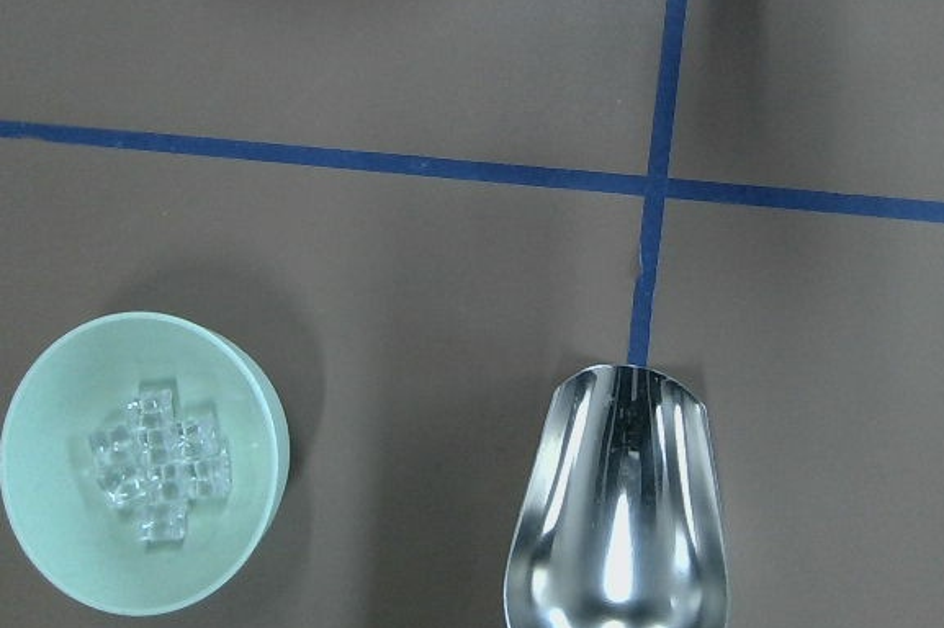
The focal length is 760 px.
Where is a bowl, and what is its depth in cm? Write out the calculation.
Pixel: (85, 547)
Opposite edges: (57, 586), (223, 337)
Apparent size = √((223 − 57)² + (586 − 337)²) = 299 px
Real size ≈ 13.9 cm
Depth = focal length × real size / apparent size = 760 × 13.9 / 299 = 35.3 cm
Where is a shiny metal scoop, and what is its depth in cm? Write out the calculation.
Pixel: (615, 573)
Opposite edges: (521, 513), (719, 513)
Apparent size = 719 − 521 = 198 px
Real size ≈ 9.1 cm
Depth = focal length × real size / apparent size = 760 × 9.1 / 198 = 34.9 cm
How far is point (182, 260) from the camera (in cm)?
40.2
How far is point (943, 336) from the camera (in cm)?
35.7
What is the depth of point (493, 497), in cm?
37.6
